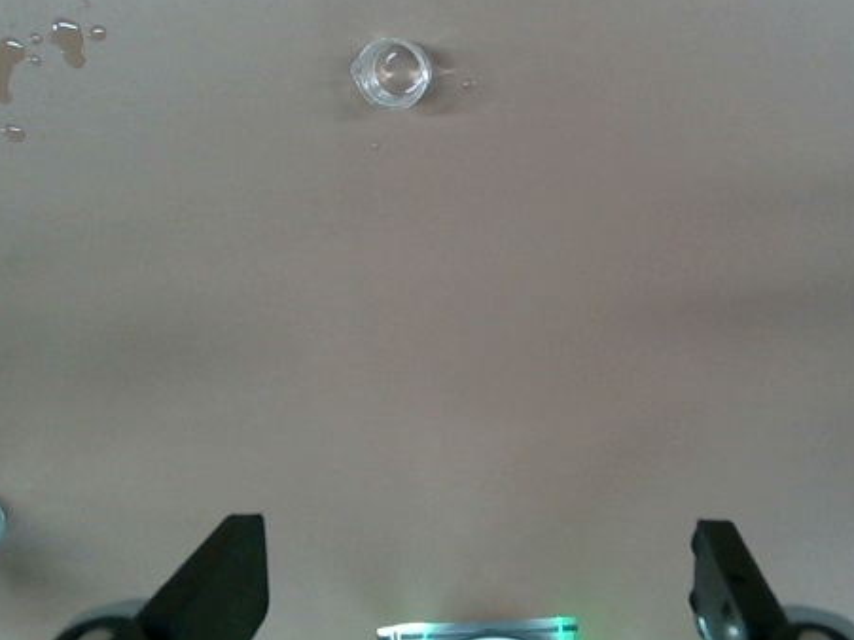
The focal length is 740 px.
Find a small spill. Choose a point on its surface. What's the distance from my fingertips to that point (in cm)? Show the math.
Where the fingertips would meet: pixel (486, 535), depth ~ 16.4 cm
Small spill: pixel (65, 33), depth ~ 53.7 cm
Ahead = object depth - fingertip depth = 53.7 - 16.4 = 37.3 cm
Right of the fingertips ~ -33.7 cm
Down from the fingertips ~ -23.4 cm
Straight-line distance = sqrt(ahead**2 + right**2 + down**2) = sqrt(37.3**2 + (-33.7)**2 + (-23.4)**2) = 55.4 cm
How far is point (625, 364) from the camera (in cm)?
64.2
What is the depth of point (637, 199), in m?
0.596
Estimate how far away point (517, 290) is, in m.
0.616
